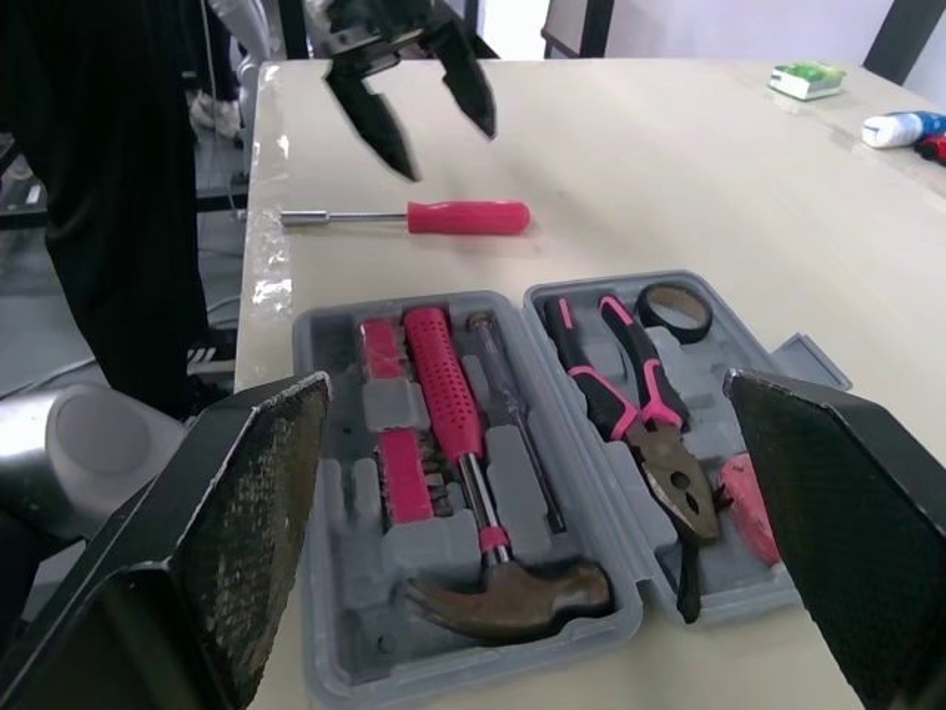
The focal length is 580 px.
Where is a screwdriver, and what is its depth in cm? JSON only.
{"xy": [441, 218], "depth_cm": 41.2}
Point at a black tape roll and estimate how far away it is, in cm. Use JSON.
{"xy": [671, 296], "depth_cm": 35.1}
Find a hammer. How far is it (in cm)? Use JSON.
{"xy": [521, 605], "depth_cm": 21.5}
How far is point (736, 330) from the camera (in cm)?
33.2
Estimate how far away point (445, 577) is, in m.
0.23
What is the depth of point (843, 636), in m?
0.07
